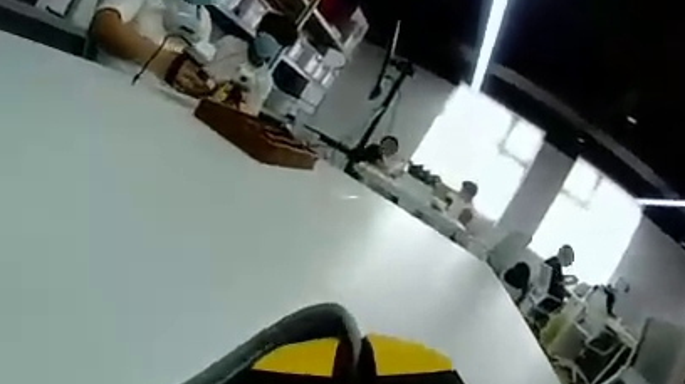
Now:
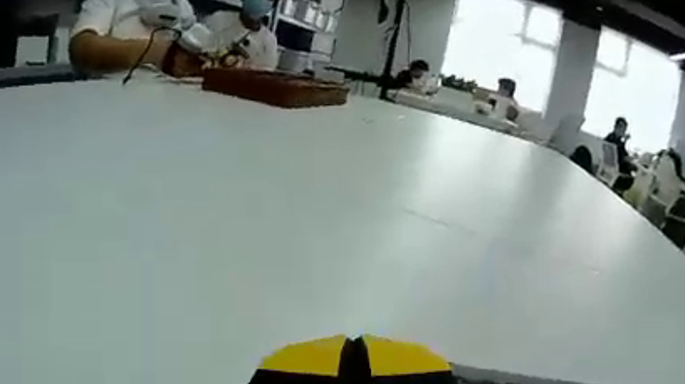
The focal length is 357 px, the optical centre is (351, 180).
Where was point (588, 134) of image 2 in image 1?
[532, 253]
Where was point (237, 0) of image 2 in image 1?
[252, 29]
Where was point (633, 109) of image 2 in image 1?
[583, 240]
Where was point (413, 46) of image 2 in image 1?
[394, 126]
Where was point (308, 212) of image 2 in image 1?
[257, 270]
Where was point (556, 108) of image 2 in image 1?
[510, 221]
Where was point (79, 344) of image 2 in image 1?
[103, 317]
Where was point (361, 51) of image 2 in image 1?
[344, 118]
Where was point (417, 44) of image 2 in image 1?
[398, 125]
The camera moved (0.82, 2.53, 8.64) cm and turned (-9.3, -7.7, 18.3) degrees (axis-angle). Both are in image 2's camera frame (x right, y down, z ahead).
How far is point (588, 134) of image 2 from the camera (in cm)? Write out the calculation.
Match in image 1: (532, 253)
Lens distortion: too large to triangulate
Depth ≈ 452.9 cm
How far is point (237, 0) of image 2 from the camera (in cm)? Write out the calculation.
Match in image 1: (252, 29)
Lens distortion: too large to triangulate
Depth ≈ 240.7 cm
